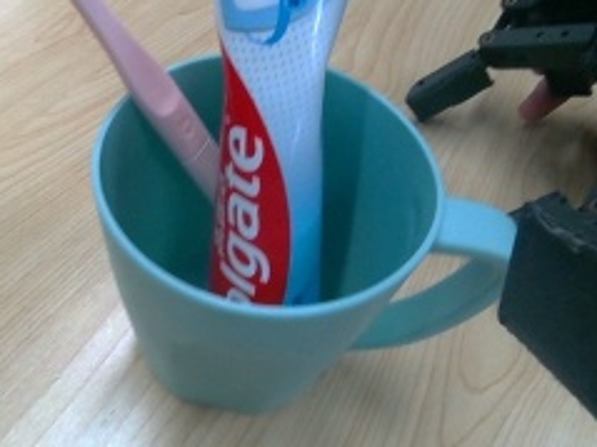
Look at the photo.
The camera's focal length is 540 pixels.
How far is the teal mug at 248,355 from point 291,280 (cm)?

2.6 centimeters.

What's the camera's distance to point 291,280 (cm)?

14.8 centimeters.

Now determine: the teal mug at 248,355 or point 495,273, which is farther from the camera?

Point 495,273.

What is the Euclidean distance between point 268,38 and point 323,250 (cm)?

8.6 centimeters.

